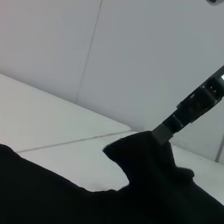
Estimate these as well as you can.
**Question:** Estimate, in the real 3D scene, the distance from pixel (211, 192) to pixel (5, 42). (in m)
**Answer:** 0.670

**Question:** How much distance lies between pixel (65, 33) and the table at pixel (43, 120), point to point, in m?
**Answer:** 0.275

**Question:** what's the real distance pixel (209, 131) to pixel (79, 119)
(in m)
**Answer:** 0.271

**Question:** Depth estimate for the table at pixel (43, 120), please. (in m)
**Answer:** 0.838

**Question:** How far away from the viewer does pixel (196, 182) sit, in m?
**Answer:** 0.717

**Question:** Which one is less deep in the scene, pixel (5, 42) or pixel (209, 131)?
**Answer:** pixel (209, 131)

